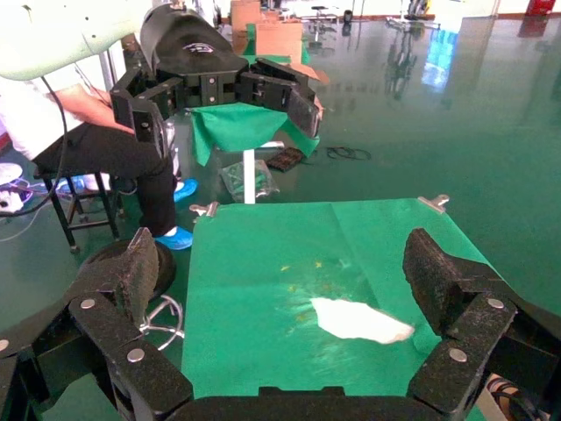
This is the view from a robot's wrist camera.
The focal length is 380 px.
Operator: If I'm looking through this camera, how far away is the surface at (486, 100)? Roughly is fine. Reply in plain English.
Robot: The distance from the camera to the surface at (486, 100) is 3.7 m.
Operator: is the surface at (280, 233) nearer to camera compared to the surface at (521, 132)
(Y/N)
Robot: Y
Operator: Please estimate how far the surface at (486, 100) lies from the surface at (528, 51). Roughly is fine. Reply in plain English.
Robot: The surface at (486, 100) and the surface at (528, 51) are 1.6 m apart.
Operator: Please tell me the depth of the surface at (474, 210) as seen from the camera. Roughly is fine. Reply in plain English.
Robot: The surface at (474, 210) sits 2.2 m from the camera.
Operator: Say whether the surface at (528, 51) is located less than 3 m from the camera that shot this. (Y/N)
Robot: N
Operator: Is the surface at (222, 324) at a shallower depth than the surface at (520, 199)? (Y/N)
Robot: Y
